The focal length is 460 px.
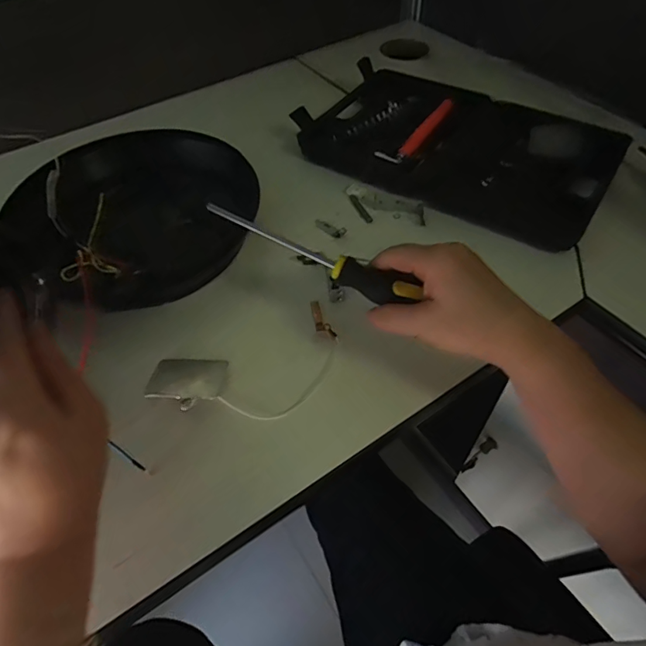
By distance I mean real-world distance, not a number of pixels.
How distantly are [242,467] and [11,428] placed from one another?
183 millimetres

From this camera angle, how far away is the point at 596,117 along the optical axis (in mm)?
601

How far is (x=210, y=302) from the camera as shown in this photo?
1.446ft

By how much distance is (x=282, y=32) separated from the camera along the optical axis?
770 mm

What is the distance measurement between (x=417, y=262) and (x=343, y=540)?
16.15 inches

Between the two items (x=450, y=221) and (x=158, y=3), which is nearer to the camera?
(x=450, y=221)

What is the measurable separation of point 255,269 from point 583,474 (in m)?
0.325

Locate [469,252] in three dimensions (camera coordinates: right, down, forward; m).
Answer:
(0.094, -0.045, 0.294)

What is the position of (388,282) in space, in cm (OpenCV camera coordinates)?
(4.7, -2.9, 32.6)

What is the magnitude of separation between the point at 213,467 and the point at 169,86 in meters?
0.592

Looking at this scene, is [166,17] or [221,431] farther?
[166,17]

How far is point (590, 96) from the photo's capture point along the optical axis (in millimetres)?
615

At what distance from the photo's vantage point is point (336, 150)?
1.844 ft

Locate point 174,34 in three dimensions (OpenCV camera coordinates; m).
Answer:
(-0.210, -0.407, 0.650)

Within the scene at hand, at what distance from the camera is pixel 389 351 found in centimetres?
38.2

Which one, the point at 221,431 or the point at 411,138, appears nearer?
the point at 221,431

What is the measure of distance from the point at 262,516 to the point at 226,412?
0.083 meters

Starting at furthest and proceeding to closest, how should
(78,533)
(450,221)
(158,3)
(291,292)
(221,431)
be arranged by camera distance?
1. (158,3)
2. (450,221)
3. (291,292)
4. (221,431)
5. (78,533)

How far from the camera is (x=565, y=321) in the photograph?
0.451m

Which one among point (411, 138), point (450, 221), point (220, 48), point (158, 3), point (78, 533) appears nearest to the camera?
point (78, 533)

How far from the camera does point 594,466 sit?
31.4 cm

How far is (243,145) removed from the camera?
62.0 centimetres

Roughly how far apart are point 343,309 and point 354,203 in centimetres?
16.0
